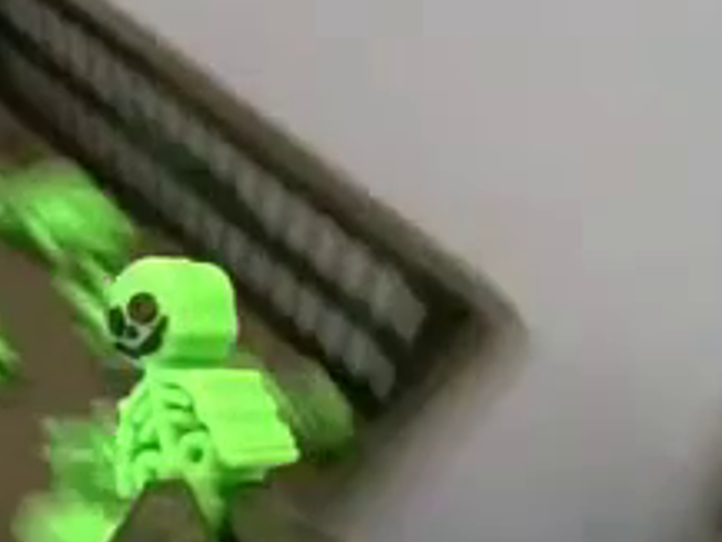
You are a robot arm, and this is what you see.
### Please give distance of the surface at (x=414, y=174) from the surface at (x=28, y=157). [millimetres]
That's roughly 90 mm.

### what depth is the surface at (x=414, y=174) at
[millimetres]
It's 262 mm away.

### How much farther than the surface at (x=11, y=181) is the surface at (x=687, y=21) from the camera (millimetres)?
Depth difference is 39 mm.

